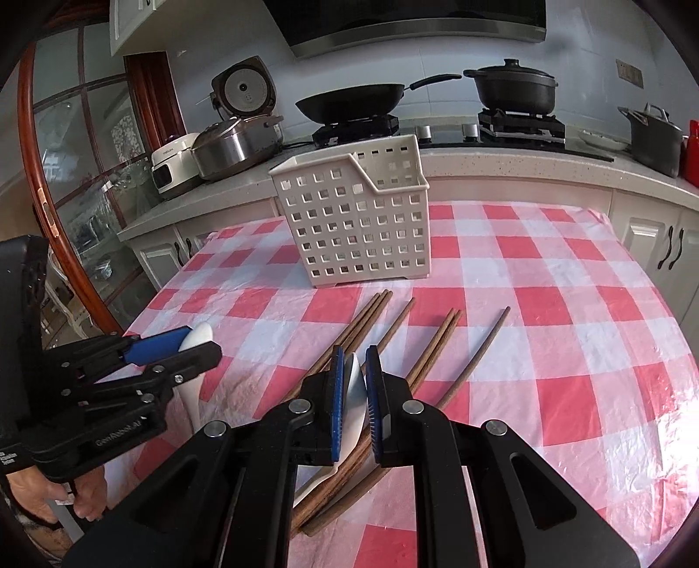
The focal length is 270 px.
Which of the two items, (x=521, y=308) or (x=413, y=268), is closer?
(x=521, y=308)

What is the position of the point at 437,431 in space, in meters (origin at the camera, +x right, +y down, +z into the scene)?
(0.025, 0.042, 0.068)

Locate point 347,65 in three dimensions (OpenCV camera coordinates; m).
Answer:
(-0.013, -0.837, 0.756)

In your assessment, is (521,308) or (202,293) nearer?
(521,308)

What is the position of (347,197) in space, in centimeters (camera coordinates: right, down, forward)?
(-0.4, -8.7, 24.5)

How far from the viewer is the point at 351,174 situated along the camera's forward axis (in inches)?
9.05

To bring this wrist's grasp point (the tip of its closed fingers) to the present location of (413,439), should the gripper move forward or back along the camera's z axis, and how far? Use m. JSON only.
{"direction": "back", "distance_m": 0.059}

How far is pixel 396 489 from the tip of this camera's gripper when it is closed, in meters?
0.096

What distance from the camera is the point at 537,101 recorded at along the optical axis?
41.0cm

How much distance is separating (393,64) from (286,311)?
0.967 meters

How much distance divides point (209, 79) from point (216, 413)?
139.6 centimetres

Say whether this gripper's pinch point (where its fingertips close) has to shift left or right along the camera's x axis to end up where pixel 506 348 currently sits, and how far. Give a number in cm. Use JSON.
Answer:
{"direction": "right", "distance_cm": 13.2}

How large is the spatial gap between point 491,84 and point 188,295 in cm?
80.5

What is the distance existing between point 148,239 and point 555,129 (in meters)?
1.298

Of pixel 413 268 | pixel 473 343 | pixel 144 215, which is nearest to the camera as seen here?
pixel 473 343

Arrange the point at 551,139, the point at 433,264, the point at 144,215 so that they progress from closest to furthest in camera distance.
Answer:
the point at 433,264 < the point at 551,139 < the point at 144,215

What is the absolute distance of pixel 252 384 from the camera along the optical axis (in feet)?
0.748

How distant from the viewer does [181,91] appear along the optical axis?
2.944ft

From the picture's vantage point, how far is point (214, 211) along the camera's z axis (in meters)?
0.606

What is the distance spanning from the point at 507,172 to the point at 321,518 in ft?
1.688

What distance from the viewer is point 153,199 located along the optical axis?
1166 millimetres

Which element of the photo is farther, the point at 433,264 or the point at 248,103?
the point at 248,103

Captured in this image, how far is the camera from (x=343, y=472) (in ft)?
0.482

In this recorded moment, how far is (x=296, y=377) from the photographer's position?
226mm

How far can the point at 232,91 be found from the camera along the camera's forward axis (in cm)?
79.7

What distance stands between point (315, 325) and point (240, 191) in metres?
0.420

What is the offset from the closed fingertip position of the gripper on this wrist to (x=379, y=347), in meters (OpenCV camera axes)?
(0.023, 0.014, 0.101)
